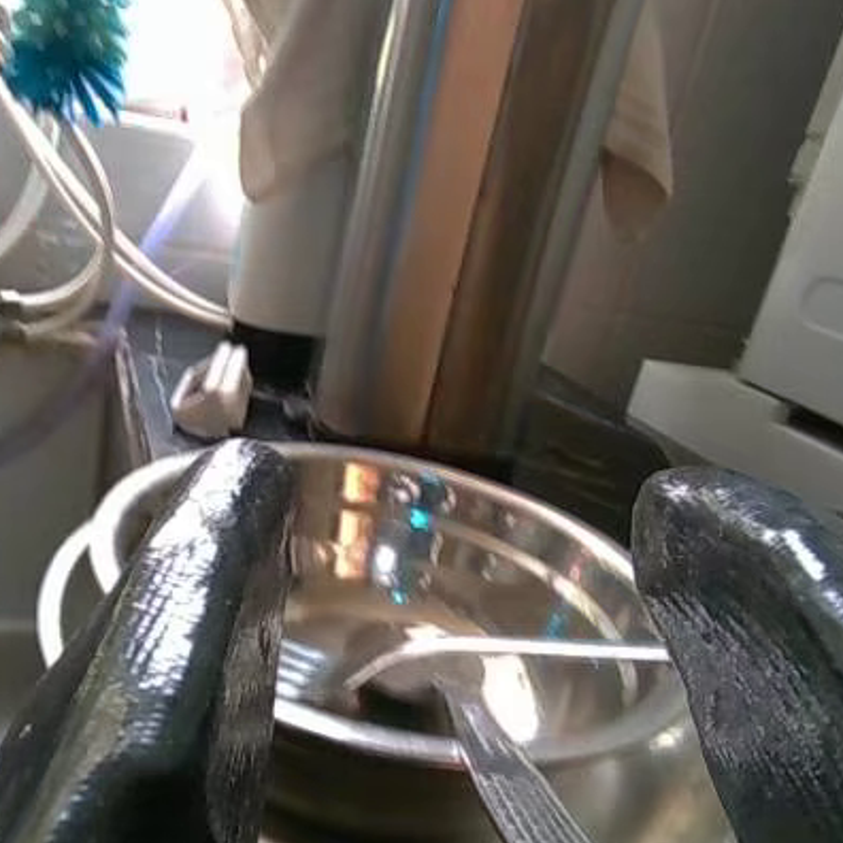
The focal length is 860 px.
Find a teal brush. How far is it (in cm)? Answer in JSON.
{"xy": [67, 64], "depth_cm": 41.3}
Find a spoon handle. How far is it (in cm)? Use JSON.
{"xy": [548, 841], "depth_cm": 14.2}
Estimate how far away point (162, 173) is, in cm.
57.4
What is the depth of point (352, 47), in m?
0.449
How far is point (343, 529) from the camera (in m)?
0.262
